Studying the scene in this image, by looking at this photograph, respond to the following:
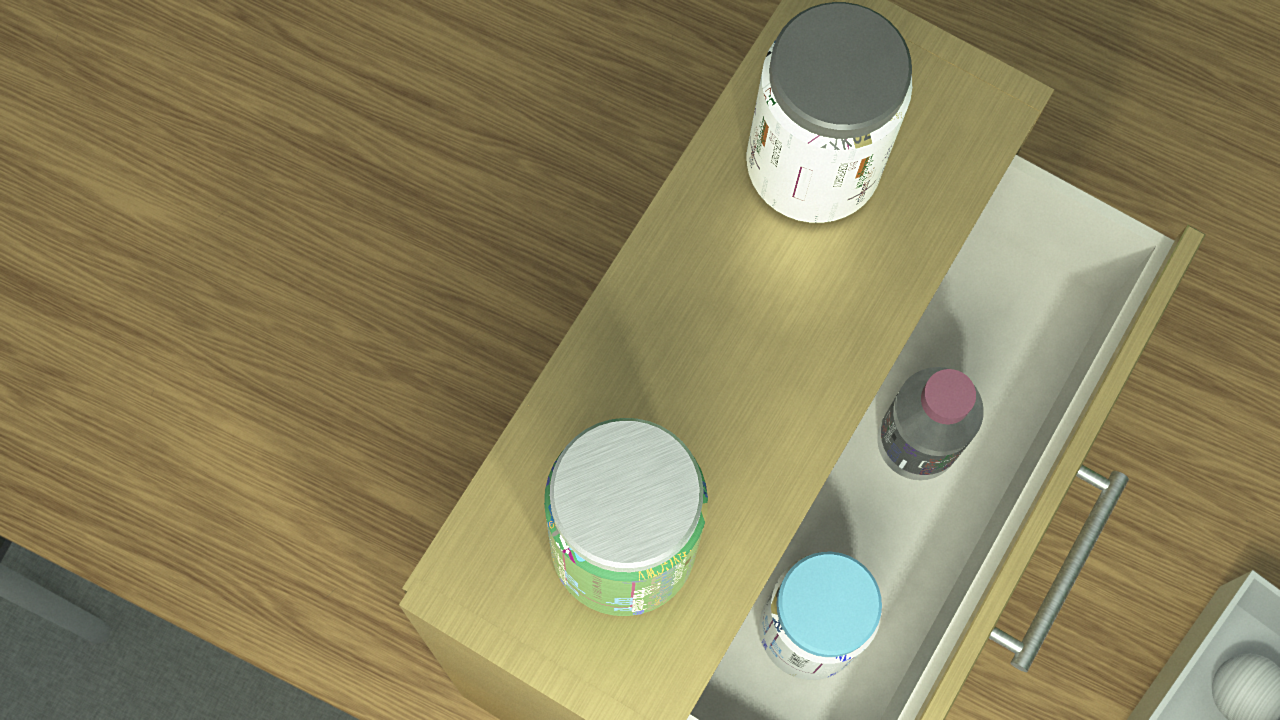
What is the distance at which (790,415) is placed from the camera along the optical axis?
980 mm

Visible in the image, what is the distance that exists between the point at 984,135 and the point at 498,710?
55.1 cm

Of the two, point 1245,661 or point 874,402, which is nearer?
point 874,402

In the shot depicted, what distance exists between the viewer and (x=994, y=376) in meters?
1.137

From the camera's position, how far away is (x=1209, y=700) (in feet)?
4.534

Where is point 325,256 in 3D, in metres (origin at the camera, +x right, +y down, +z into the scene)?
(-0.265, -0.087, 1.479)

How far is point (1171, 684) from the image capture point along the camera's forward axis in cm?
131.9

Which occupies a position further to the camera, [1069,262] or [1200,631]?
[1200,631]

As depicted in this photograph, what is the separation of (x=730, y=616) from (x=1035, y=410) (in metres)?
0.296

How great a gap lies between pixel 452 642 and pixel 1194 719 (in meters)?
0.689

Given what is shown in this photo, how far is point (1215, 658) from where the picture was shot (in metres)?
1.392

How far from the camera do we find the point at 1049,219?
3.632 feet

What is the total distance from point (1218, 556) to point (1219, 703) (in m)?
0.128

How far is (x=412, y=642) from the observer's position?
1.385 m

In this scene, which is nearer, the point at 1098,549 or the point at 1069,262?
the point at 1069,262

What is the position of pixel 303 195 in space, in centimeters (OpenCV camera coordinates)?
(-28.7, -14.0, 149.4)

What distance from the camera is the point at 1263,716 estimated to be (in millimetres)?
1332
